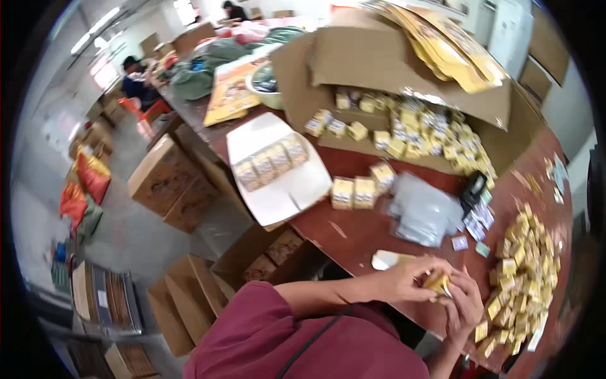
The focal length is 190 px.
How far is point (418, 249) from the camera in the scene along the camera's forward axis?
42.2 centimetres

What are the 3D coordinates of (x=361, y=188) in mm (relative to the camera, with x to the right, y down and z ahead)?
(125, -9, 438)

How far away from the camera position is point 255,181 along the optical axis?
54.4 cm

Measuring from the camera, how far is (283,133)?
1.819ft

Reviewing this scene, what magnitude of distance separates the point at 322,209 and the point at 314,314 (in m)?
0.28

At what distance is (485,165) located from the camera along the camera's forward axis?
431mm

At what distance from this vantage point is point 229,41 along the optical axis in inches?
32.22

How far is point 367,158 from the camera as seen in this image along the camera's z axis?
54.8 centimetres

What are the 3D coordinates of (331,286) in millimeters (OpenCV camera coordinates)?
(44, 168, 316)

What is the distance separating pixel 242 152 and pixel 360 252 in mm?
431

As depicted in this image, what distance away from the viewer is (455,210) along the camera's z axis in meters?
0.40

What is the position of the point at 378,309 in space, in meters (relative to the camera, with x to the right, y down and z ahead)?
(0.175, 0.289, 0.388)

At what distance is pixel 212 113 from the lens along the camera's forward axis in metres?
0.74

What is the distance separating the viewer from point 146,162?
863 millimetres
